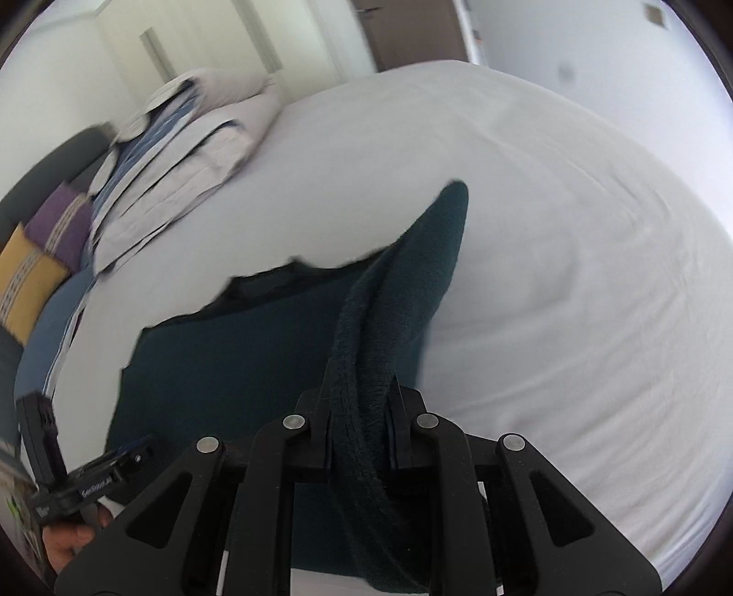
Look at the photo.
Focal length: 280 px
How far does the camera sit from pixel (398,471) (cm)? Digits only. 6.3
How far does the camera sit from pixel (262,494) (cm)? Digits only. 4.8
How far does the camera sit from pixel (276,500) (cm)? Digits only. 4.7
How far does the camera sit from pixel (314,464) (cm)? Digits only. 6.4
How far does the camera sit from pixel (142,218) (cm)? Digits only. 52.9
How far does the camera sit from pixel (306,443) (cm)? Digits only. 7.2
